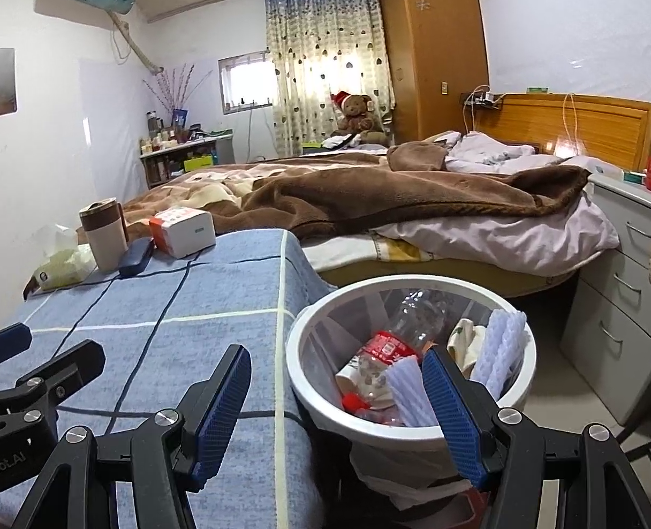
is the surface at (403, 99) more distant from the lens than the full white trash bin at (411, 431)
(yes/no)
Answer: yes
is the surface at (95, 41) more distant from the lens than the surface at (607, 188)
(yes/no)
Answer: yes
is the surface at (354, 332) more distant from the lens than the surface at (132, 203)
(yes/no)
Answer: no
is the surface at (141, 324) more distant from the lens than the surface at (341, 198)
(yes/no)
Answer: no
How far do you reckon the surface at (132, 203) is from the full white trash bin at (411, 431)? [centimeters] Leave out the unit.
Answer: 141.1
